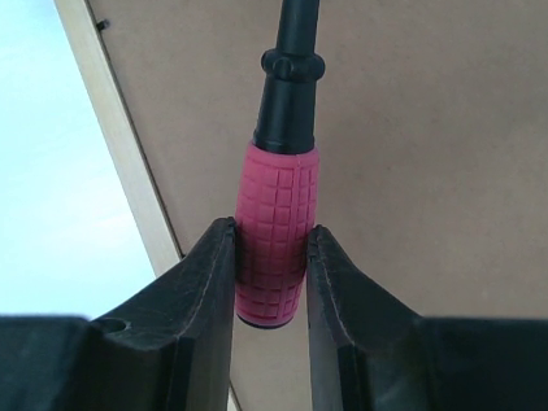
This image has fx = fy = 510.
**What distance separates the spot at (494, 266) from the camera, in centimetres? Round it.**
28 cm

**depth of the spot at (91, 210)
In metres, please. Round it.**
0.28 m

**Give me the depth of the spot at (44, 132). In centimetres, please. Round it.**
28 cm

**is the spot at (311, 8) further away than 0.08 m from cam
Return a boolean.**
True

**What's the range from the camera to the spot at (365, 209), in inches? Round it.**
11 in

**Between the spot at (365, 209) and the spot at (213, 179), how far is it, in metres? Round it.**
0.08 m

